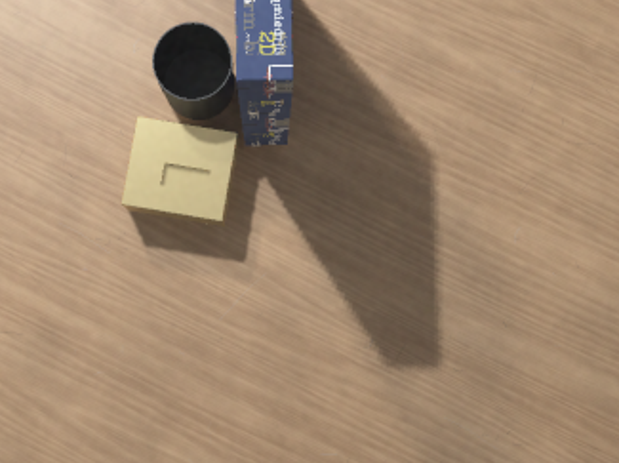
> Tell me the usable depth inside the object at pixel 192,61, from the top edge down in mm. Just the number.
74
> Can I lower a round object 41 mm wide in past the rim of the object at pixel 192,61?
yes
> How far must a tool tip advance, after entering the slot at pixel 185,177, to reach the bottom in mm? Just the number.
5
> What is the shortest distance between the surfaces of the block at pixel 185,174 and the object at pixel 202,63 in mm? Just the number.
12
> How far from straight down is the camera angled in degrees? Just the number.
6
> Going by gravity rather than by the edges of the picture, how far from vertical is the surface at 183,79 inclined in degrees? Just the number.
90
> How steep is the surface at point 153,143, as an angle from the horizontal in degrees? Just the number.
0
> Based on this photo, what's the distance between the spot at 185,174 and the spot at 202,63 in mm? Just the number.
104
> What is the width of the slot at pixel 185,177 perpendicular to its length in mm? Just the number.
19
